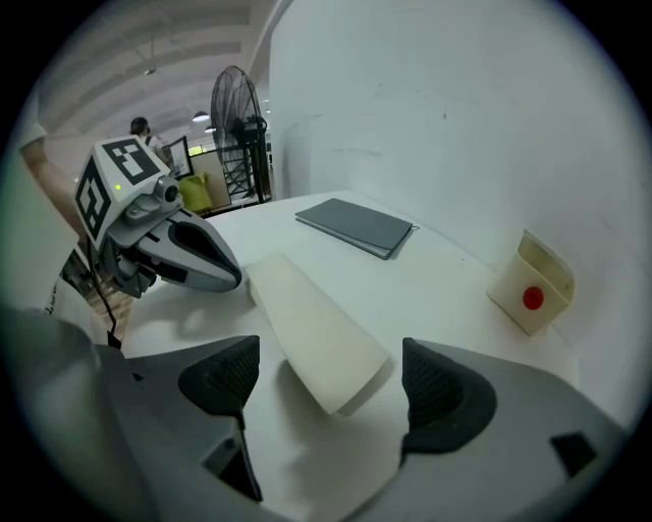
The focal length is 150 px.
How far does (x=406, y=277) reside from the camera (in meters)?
0.21

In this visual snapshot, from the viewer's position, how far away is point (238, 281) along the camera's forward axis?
15.3 centimetres

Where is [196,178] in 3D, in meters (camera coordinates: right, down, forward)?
(-1.675, -1.059, 1.482)

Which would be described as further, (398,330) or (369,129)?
(369,129)

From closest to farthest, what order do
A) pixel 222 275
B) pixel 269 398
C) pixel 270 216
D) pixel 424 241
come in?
pixel 269 398, pixel 222 275, pixel 424 241, pixel 270 216

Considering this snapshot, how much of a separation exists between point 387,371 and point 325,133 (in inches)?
30.96

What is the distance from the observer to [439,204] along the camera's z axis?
0.30 meters

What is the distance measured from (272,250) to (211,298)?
121mm

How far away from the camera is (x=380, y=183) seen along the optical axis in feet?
1.39

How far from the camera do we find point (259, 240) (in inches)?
10.91

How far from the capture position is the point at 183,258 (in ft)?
0.36

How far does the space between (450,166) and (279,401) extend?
18.08 inches

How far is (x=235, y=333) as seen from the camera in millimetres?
143

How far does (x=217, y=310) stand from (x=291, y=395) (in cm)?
13.1

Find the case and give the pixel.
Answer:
[317, 331]

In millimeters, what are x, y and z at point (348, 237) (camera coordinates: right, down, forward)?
(39, -43, 269)

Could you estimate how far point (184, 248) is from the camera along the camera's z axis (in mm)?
116
